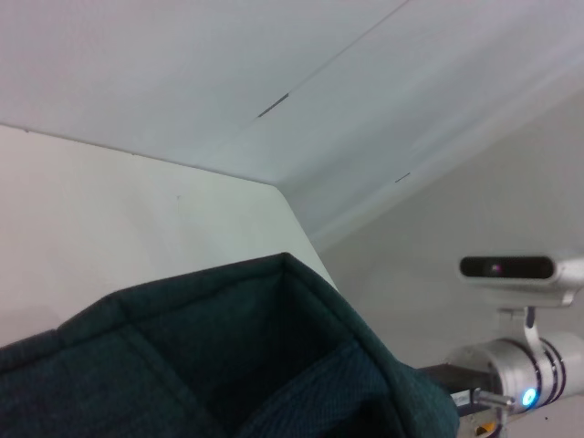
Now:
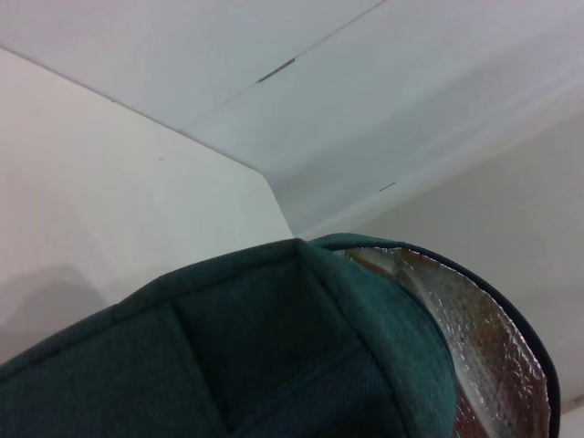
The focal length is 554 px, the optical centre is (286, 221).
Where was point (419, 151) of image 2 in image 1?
[426, 144]
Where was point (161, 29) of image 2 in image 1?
[167, 94]
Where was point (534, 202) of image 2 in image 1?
[550, 178]
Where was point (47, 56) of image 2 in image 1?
[75, 129]
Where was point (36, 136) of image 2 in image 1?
[72, 201]
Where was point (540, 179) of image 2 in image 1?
[555, 155]
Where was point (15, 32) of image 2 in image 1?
[47, 117]
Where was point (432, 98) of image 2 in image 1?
[428, 100]
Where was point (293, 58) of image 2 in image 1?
[287, 94]
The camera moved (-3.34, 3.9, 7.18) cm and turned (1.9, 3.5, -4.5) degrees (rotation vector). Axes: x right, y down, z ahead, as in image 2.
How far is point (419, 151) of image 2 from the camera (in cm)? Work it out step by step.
In image 1: (426, 144)
Lens distortion: small
Without the rotation = (426, 144) rotated by (-1.9, -3.5, 4.5) degrees = (395, 173)
Parallax in x = 395 − 419 = -24 px
Pixels from centre = 395 − 286 = 109 px
Depth = (focal length × move right − pixels from centre × move ahead) / parallax = (554 × (-3.34) − 109 × 7.18) / (-24) = (-1850.36 − 782.62) / (-24) = -2632.98 / (-24) = 109.7 cm
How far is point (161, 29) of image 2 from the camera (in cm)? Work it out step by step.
In image 1: (167, 94)
Lens distortion: small
Without the rotation = (167, 94) rotated by (-1.9, -3.5, 4.5) degrees = (142, 101)
Parallax in y = 101 − 29 = 72 px
Pixels from centre = 101 − 221 = -120 px
Depth = (focal length × move down − pixels from centre × move ahead) / parallax = (554 × 3.9 − (-120) × 7.18) / 72 = (2160.6 − (-861.6)) / 72 = 3022.2 / 72 = 42.0 cm
